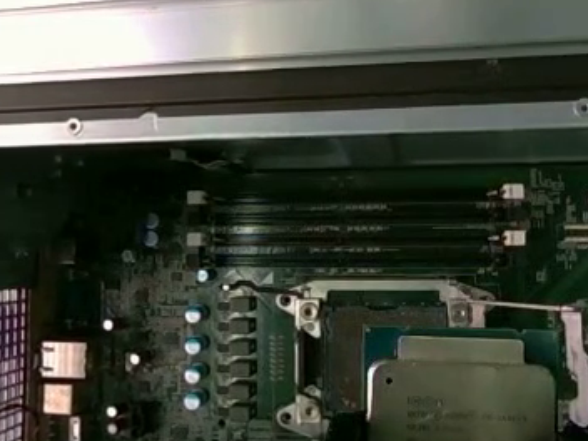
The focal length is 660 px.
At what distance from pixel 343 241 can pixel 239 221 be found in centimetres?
5.2

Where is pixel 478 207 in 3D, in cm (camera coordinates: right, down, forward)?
(8.5, -0.6, 30.5)

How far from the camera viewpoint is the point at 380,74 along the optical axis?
170 millimetres

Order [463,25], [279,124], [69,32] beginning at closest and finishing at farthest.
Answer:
[279,124]
[463,25]
[69,32]

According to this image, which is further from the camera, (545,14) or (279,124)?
(545,14)

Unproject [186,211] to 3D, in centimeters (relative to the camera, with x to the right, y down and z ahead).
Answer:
(-5.3, -0.5, 32.9)

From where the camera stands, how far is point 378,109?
0.557ft

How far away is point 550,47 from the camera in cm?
32.2

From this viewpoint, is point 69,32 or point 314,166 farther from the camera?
point 69,32

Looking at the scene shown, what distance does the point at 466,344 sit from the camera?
0.529 ft

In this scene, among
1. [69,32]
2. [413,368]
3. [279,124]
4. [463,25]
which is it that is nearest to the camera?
[413,368]

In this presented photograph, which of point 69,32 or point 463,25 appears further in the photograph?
point 69,32

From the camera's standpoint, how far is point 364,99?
0.562ft

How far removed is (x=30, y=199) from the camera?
0.883 feet

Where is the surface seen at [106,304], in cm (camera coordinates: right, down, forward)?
(-9.5, 4.3, 34.0)

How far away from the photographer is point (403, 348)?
0.162m

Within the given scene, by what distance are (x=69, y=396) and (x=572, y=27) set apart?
0.301 metres

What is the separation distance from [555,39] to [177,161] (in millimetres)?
194

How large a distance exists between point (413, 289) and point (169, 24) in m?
0.195

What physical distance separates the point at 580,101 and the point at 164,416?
0.252 metres

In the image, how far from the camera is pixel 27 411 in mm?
311

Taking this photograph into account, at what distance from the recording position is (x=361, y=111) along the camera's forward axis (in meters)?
0.171

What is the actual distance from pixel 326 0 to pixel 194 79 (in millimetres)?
188
